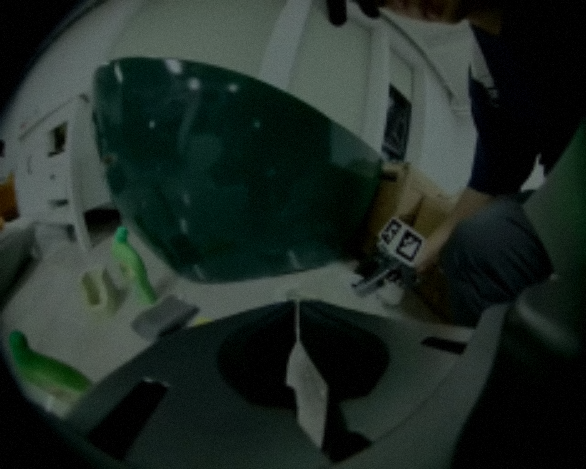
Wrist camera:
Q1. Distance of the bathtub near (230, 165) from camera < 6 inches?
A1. no

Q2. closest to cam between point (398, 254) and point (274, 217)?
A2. point (398, 254)

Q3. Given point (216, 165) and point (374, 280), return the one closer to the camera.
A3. point (216, 165)

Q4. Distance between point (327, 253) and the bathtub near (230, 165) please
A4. 18.8 inches

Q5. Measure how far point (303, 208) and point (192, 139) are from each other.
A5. 12.0 inches

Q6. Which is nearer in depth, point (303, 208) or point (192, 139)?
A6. point (192, 139)

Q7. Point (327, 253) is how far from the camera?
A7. 22.7 inches

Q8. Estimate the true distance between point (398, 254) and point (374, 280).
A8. 3.1 inches

